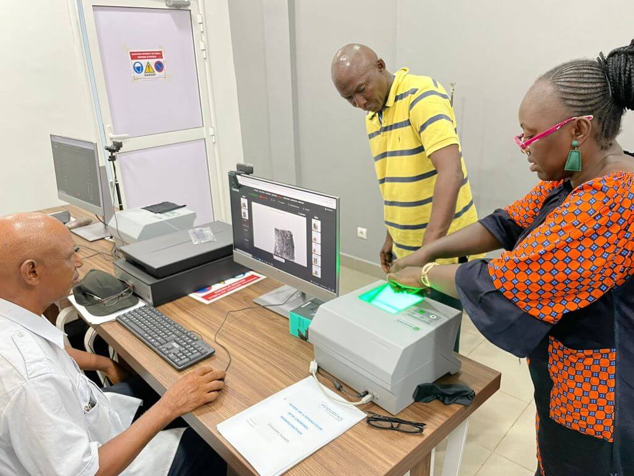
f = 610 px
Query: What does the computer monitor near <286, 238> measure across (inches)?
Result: Roughly 17.7 in
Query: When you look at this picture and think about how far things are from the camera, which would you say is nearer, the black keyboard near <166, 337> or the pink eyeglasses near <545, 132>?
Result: The pink eyeglasses
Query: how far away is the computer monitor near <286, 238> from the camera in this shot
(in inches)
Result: Roughly 72.5 in
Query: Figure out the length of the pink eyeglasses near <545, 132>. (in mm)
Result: Roughly 170 mm
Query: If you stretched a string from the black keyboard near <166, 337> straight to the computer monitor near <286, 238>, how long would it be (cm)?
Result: Roughly 45.5 cm
